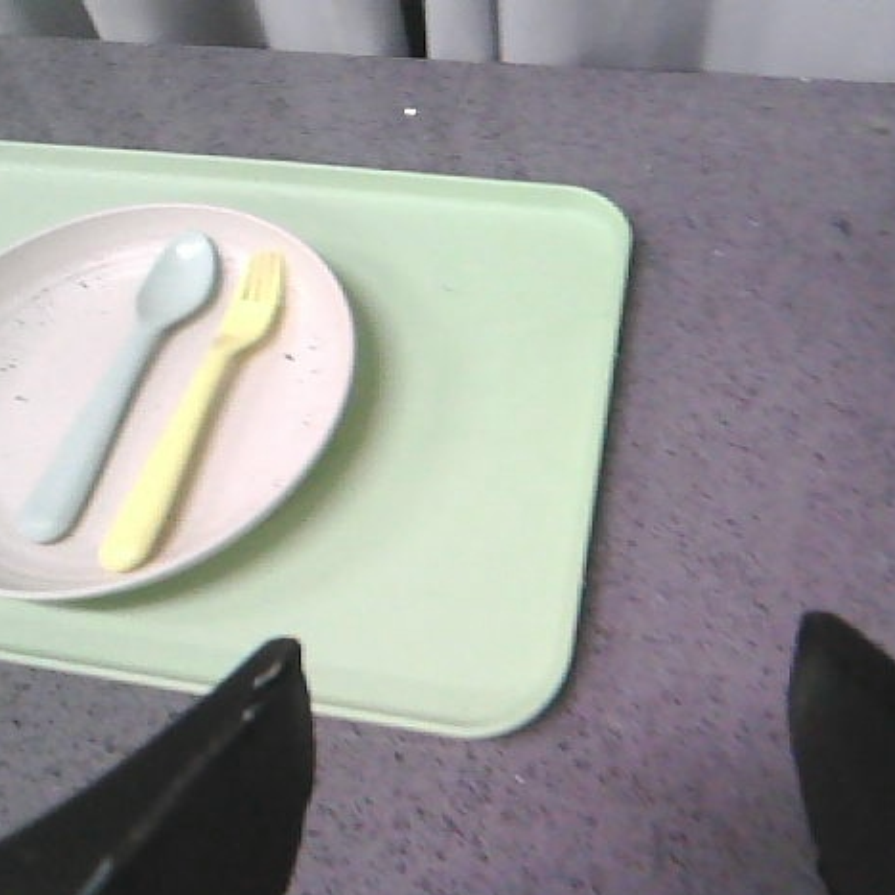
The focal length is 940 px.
Operator: How much reach is still needed along the approach axis to get level with the speckled cream-white round plate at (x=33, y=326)? Measure in inches. Number only.
Robot: 13.1
Operator: What depth does the camera see the fork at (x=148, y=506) at? Measure in inches. Number only.
Robot: 14.6
Operator: does the tool need to go right to center on the speckled cream-white round plate
Robot: No.
